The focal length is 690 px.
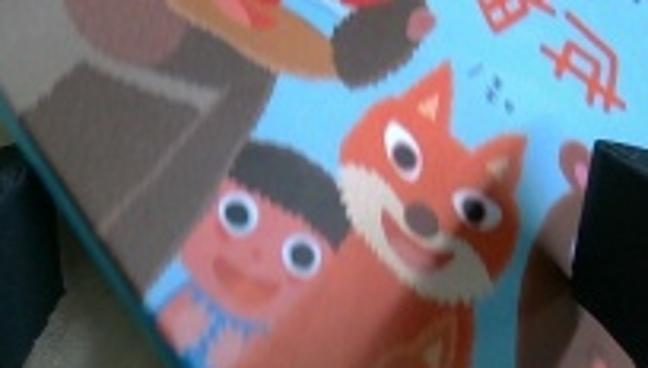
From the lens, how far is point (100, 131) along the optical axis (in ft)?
0.237

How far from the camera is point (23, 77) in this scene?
0.070m

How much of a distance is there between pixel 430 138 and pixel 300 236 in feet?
0.083

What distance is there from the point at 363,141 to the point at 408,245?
0.015 meters

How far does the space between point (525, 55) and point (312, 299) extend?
0.055 meters

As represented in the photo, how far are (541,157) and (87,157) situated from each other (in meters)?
0.067

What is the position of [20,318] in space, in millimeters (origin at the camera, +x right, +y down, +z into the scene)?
(-34, 15, 76)

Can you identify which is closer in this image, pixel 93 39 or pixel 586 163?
pixel 93 39

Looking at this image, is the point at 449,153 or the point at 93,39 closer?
the point at 93,39

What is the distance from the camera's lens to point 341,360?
82mm

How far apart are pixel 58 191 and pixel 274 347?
1.15 inches

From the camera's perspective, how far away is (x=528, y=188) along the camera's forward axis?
104 millimetres

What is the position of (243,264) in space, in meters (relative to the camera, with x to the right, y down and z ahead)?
(-0.009, 0.009, 0.078)

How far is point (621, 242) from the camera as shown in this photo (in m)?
0.091

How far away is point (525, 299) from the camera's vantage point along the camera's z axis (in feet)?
0.325

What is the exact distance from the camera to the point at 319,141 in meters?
0.087

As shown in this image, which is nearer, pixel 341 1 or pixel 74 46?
pixel 74 46

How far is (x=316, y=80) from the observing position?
0.088 m

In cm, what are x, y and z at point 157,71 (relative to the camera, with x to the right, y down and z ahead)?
(-1.9, -1.3, 7.7)

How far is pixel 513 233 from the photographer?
0.329 feet

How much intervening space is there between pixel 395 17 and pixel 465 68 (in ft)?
0.043
